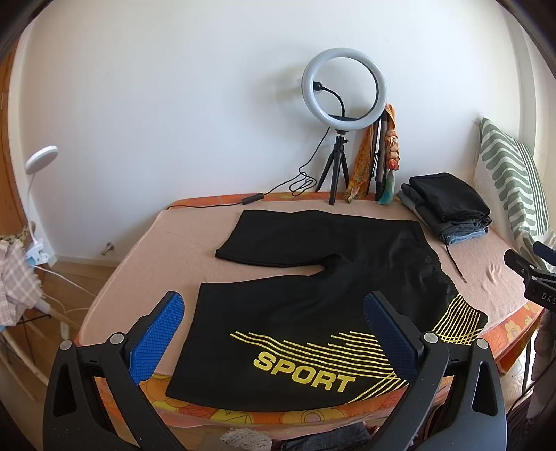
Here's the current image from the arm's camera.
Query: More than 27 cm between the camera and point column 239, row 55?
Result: Yes
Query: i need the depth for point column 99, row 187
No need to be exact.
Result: Roughly 69 cm
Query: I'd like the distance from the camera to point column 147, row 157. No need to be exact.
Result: Roughly 64 cm
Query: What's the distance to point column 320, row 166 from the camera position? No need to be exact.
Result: Roughly 67 cm
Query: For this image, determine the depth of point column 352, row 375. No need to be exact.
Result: Roughly 20 cm
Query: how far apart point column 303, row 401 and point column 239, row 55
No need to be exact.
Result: Roughly 78 cm
